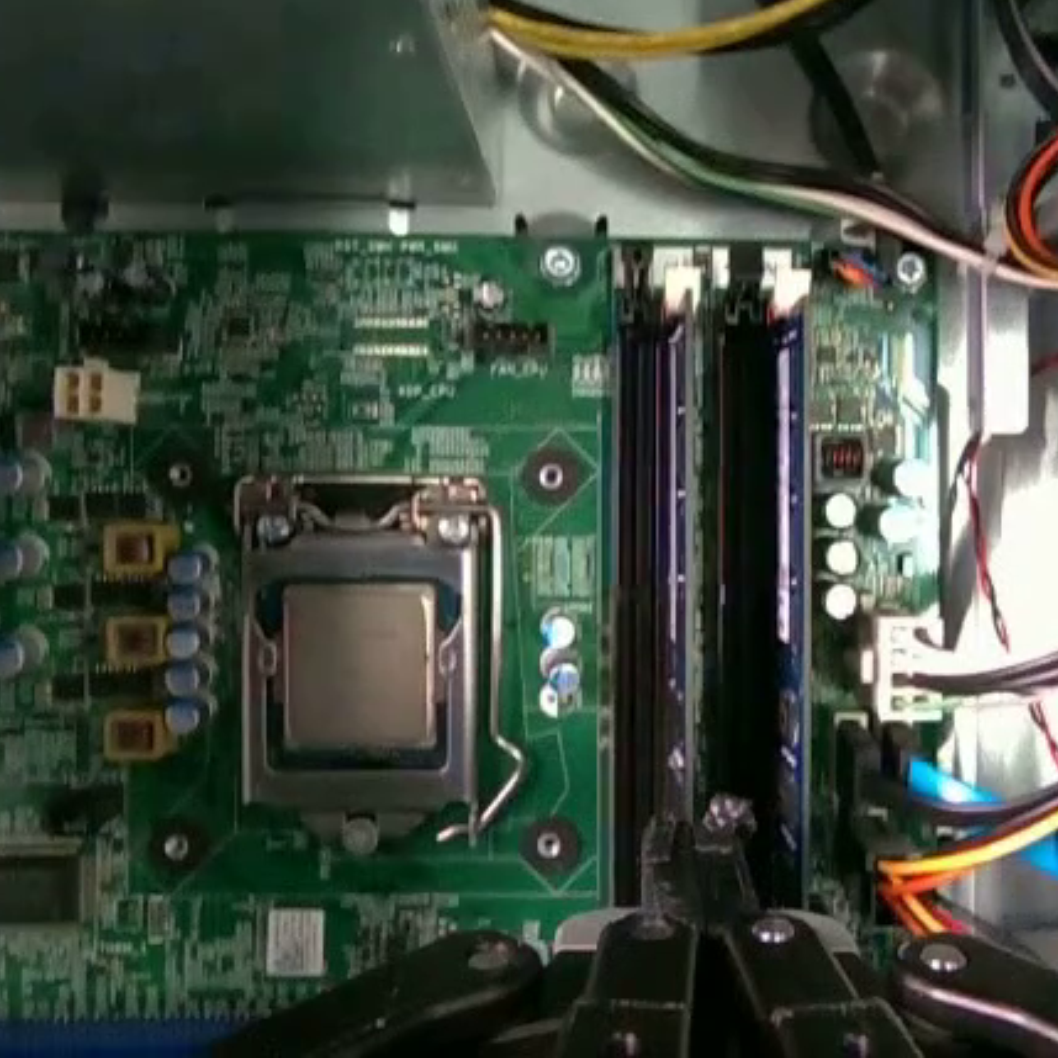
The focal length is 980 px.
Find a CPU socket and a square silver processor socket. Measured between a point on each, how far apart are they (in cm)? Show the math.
CPU socket: at (371, 575), depth ~ 19.3 cm
Square silver processor socket: at (358, 639), depth ~ 19.2 cm
Difference in the image plane ~ 1.3 cm
Depth difference = 19.3 - 19.2 = 0.1 cm
Total distance = sqrt(difference in the image plane**2 + depth difference**2) = sqrt(1.3**2 + 0.1**2) = 1.3 cm
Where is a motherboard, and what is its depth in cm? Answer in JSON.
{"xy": [316, 588], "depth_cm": 19.3}
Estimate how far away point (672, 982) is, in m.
0.096
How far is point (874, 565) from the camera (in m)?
0.197
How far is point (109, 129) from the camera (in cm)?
16.7
